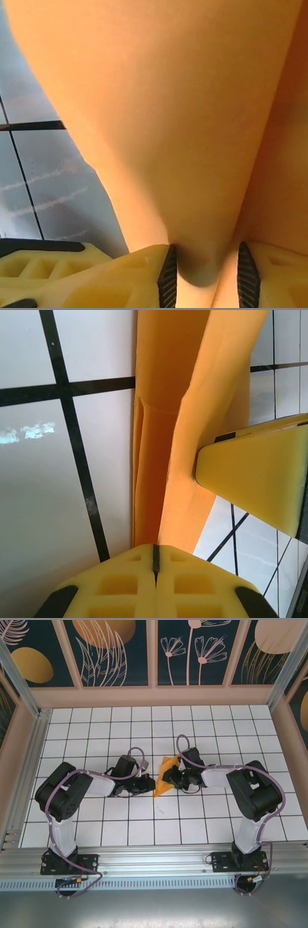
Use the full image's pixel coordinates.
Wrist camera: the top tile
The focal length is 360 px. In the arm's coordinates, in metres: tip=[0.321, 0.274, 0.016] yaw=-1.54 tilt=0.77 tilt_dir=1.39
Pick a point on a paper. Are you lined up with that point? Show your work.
Paper: at (183, 41)
Going straight down, the gripper lands at: (209, 261)
Error right in the image ≈ -0.001 m
Error up in the image ≈ 0.055 m
Image right, in the arm's axes = (cos(yaw), sin(yaw)) = (cos(-1.54), sin(-1.54)) = (0.031, -1.000)
Image up, in the arm's axes = (-sin(yaw), cos(yaw)) = (1.000, 0.031)
Move = error right * image right + error up * image up = -0.001 * (0.031, -1.000) + 0.055 * (1.000, 0.031) = (0.055, 0.003) m
New position = tip + move = (0.321, 0.274) + (0.055, 0.003) = (0.376, 0.277) m
Length of the move = sqrt(0.055^2 + 0.003^2) = 0.055 m
Lined up (within 0.02 m)? 0.055 >= 0.02, so no
